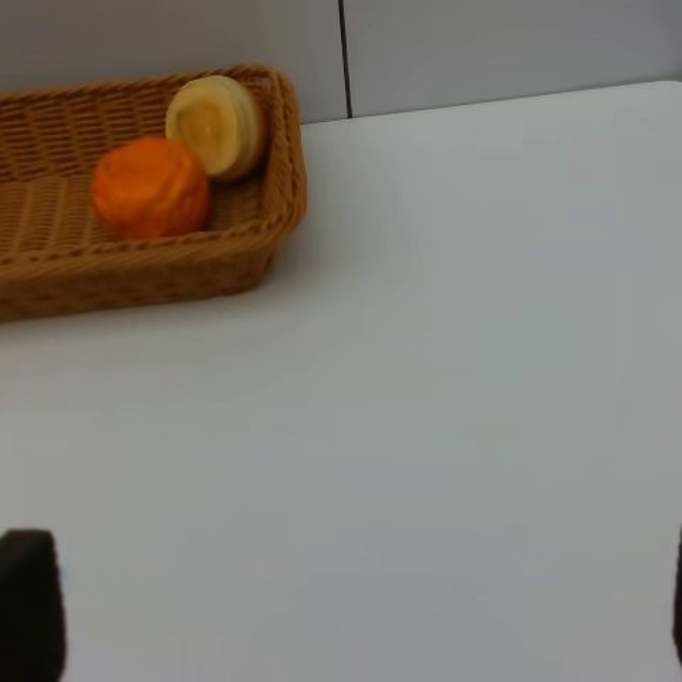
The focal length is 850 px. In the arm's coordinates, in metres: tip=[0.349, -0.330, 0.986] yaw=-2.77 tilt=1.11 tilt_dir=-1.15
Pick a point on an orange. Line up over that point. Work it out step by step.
Orange: at (149, 183)
Spot straight below the gripper: below the picture
Error right in the picture ≈ -0.140 m
Error up in the picture ≈ 0.368 m
Picture right, in the arm's axes = (cos(yaw), sin(yaw)) = (cos(-2.77), sin(-2.77)) = (-0.932, -0.363)
Picture up, in the arm's axes = (-sin(yaw), cos(yaw)) = (0.363, -0.932)
Move = error right × picture right + error up × picture up = -0.140 × (-0.932, -0.363) + 0.368 × (0.363, -0.932) = (0.264, -0.292) m
Target = tip + move = (0.349, -0.330) + (0.264, -0.292) = (0.613, -0.622) m
Distance to move = √(0.264² + (-0.292)²) = 0.394 m
Lined up before moving (within 0.02 m)? 0.394 ≥ 0.02, so no
